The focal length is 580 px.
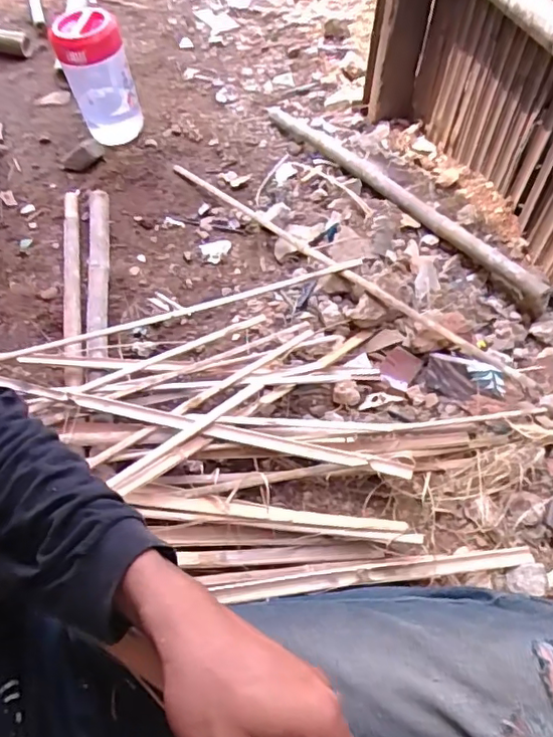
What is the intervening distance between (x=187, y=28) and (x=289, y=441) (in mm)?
1758

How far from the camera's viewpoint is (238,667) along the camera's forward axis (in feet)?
0.97

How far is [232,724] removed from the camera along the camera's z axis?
283 mm

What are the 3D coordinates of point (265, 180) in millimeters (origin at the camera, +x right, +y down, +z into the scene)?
(-25, -449, 1397)

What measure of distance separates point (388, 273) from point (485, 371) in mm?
279

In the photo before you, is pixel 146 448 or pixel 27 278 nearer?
pixel 146 448

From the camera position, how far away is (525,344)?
40.89 inches

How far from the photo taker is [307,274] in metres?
1.15

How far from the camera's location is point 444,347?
101.3 centimetres

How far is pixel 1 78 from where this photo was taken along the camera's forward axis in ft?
6.00

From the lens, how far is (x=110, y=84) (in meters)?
1.47

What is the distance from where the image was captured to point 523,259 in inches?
45.17

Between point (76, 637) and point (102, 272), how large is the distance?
891 millimetres

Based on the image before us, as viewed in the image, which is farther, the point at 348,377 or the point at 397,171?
the point at 397,171

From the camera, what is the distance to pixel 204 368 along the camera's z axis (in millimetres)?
1026

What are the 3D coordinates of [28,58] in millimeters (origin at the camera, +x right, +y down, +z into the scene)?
(-773, -965, 1829)

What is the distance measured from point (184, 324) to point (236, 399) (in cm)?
26.8

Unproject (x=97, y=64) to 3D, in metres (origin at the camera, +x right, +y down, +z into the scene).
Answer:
(-0.437, -0.738, 1.427)

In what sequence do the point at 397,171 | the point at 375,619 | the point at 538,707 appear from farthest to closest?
the point at 397,171
the point at 375,619
the point at 538,707

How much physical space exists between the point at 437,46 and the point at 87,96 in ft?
2.84

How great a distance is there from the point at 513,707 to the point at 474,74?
123.4 cm

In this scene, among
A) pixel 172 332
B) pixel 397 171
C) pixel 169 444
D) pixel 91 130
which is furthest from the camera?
pixel 91 130

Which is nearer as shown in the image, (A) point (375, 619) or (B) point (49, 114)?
(A) point (375, 619)
